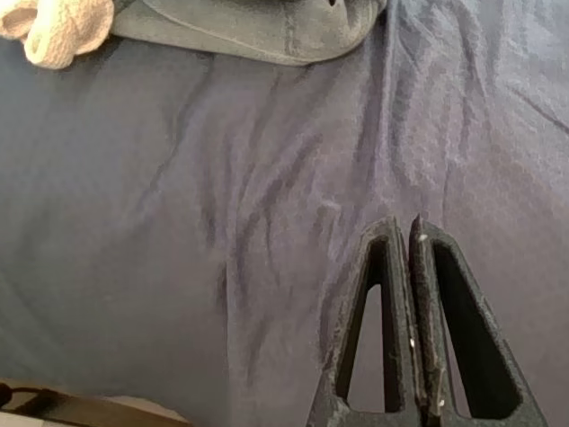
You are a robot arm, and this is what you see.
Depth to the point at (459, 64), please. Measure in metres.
0.363 metres
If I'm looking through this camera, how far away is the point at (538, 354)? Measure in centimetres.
29.7 centimetres
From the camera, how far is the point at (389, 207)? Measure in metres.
0.318 metres
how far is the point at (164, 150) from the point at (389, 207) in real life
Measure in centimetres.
13.8 centimetres
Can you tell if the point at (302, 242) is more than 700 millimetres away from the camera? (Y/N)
N
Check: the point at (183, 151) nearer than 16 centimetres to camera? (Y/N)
N
